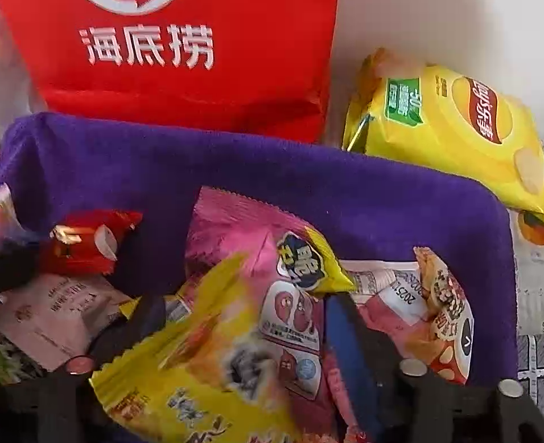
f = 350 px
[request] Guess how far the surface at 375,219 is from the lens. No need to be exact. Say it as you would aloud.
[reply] Two hundred eleven millimetres.
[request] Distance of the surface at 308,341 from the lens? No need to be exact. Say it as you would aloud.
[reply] One hundred twenty-three millimetres.
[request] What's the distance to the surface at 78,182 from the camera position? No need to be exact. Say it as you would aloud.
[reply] Two hundred twenty-seven millimetres.
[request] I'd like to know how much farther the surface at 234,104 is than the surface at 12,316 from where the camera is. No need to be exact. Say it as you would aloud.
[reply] Eighty-one millimetres.
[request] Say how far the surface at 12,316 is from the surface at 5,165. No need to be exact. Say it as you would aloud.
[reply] One hundred thirty-five millimetres.
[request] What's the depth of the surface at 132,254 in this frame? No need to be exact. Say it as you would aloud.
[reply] Two hundred five millimetres.
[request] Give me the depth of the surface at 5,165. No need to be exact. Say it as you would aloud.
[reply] Two hundred one millimetres.
